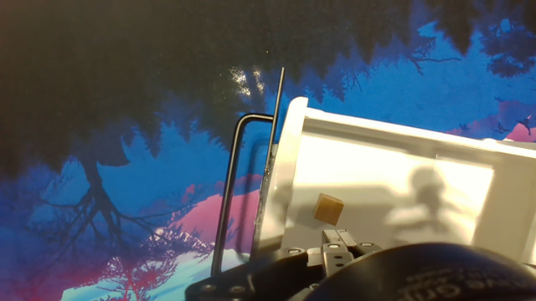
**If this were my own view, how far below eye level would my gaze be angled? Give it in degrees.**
86

